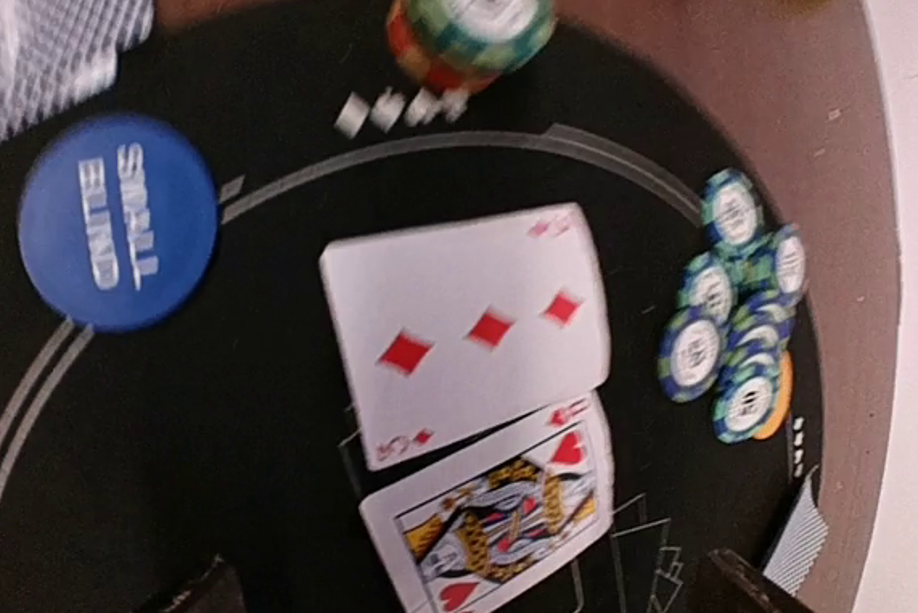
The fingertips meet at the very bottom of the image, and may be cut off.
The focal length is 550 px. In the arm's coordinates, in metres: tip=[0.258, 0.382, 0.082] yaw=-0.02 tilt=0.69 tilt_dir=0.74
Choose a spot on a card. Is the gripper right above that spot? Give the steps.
Card: at (471, 531)
Where the gripper would land: (361, 513)
Error right in the image ≈ 0.036 m
Error up in the image ≈ -0.012 m
Image right, in the arm's axes = (cos(yaw), sin(yaw)) = (cos(-0.02), sin(-0.02)) = (1.000, -0.020)
Image up, in the arm's axes = (-sin(yaw), cos(yaw)) = (0.020, 1.000)
Move = error right * image right + error up * image up = 0.036 * (1.000, -0.020) + (-0.012) * (0.020, 1.000) = (0.036, -0.013) m
Target = tip + move = (0.258, 0.382) + (0.036, -0.013) = (0.294, 0.369) m
Distance to move = sqrt(0.036^2 + (-0.013)^2) = 0.038 m
Lined up (within 0.02 m)? 0.038 >= 0.02, so no
